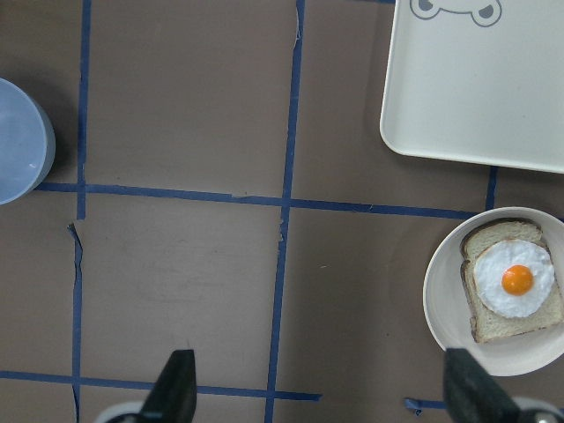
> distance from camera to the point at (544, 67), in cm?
That's 46.4 cm.
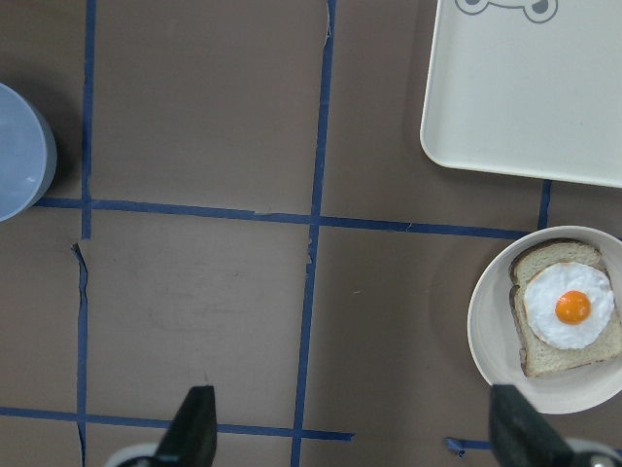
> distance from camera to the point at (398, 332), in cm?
That's 48.6 cm.
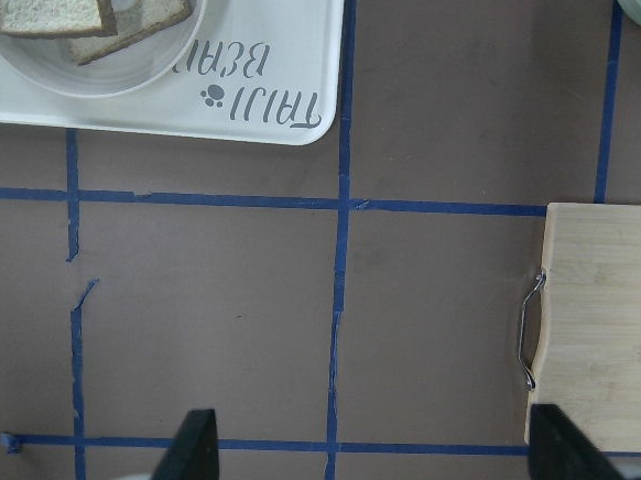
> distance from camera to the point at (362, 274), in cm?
That's 47.5 cm.
